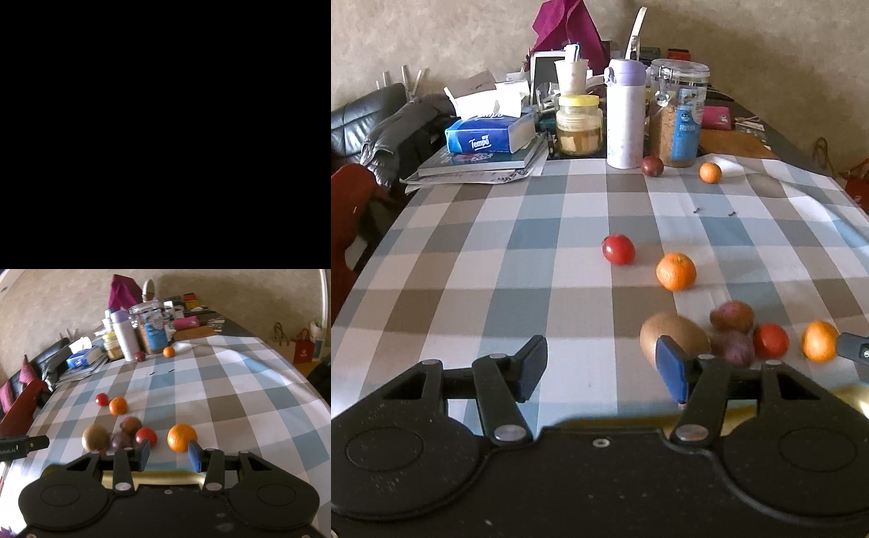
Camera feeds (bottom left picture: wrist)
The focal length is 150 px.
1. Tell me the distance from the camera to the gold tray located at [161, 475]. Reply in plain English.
Around 17.7 cm.
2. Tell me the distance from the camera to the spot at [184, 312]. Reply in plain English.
Around 112.5 cm.
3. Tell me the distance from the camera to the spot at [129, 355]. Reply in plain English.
Around 53.7 cm.
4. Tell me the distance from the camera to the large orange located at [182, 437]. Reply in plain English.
Around 21.2 cm.
